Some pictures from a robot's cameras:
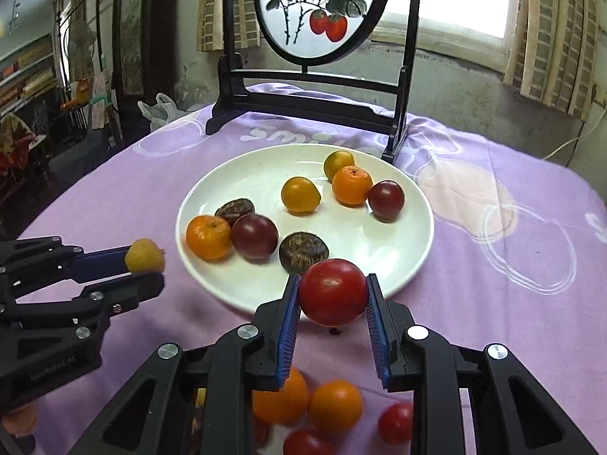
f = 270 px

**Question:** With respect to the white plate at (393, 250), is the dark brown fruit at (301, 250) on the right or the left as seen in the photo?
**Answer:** Left.

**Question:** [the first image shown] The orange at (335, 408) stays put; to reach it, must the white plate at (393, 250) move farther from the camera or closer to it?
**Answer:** Closer.

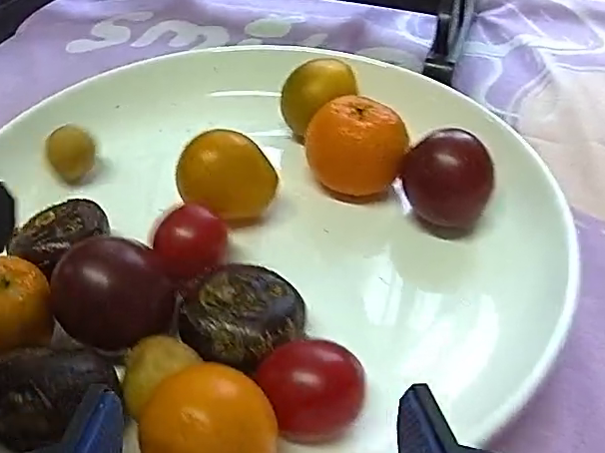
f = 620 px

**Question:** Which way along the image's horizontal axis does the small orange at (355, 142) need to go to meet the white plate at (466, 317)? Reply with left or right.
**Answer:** Right.

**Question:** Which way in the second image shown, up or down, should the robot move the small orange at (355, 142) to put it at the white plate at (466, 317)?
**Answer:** Down.

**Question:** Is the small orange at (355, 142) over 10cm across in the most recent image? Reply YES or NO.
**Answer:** NO.

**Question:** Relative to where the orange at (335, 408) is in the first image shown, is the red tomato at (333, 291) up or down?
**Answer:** Up.

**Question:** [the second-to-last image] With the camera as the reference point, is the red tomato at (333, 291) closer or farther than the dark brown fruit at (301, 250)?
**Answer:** Closer.

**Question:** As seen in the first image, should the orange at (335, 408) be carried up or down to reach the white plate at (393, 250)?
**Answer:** Up.

